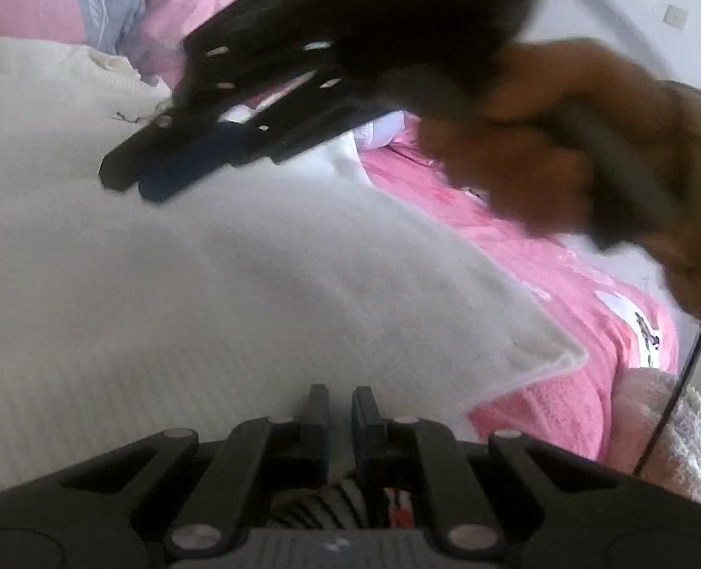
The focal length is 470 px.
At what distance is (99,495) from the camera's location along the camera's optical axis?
63mm

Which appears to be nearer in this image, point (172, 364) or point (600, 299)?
point (172, 364)

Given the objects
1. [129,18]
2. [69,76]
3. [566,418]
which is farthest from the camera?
[129,18]

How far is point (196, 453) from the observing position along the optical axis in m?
0.09

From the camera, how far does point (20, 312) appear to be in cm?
13.6

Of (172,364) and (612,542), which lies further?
(172,364)

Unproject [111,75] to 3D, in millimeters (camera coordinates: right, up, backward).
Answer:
(-264, 235, -435)

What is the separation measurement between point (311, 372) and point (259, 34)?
120mm

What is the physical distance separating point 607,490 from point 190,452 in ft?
0.25

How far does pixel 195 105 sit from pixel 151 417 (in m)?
0.12

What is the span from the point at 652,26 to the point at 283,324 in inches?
73.86

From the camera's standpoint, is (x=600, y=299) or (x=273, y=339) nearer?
(x=273, y=339)

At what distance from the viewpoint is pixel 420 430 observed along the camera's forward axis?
0.319ft

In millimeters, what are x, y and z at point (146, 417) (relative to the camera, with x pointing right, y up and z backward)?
(-61, -40, -126)

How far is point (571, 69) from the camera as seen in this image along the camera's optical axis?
13.2cm

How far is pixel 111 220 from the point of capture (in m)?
0.20

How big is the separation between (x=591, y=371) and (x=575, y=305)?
149mm

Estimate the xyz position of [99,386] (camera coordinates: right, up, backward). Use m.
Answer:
(-0.077, -0.032, -0.127)

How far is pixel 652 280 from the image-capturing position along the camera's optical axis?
1.53 m

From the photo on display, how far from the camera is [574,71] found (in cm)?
13.2

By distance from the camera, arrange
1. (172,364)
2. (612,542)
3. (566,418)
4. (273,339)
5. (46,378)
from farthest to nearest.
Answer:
(566,418) > (273,339) > (172,364) > (46,378) > (612,542)

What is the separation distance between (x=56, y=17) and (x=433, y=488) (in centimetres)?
55.9

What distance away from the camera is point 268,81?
0.16m
